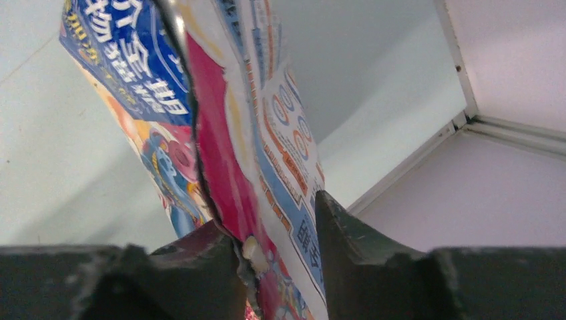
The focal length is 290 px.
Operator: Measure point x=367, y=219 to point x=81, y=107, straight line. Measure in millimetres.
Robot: 492 mm
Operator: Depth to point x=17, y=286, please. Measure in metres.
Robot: 0.032 m
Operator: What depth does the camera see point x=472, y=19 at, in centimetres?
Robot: 42.4 cm
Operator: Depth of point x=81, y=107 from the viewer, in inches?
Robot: 12.7 in
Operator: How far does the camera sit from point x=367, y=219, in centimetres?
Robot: 56.2 cm
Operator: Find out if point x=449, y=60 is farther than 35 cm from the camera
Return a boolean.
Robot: True
